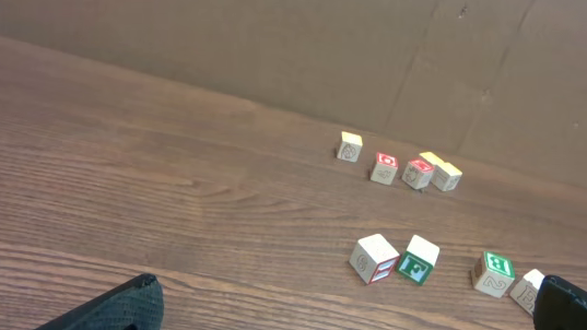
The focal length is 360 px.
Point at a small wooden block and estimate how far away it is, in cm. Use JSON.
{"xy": [491, 272], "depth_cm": 35.5}
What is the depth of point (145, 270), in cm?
27.1
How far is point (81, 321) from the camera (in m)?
0.064
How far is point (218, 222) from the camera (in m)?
0.336
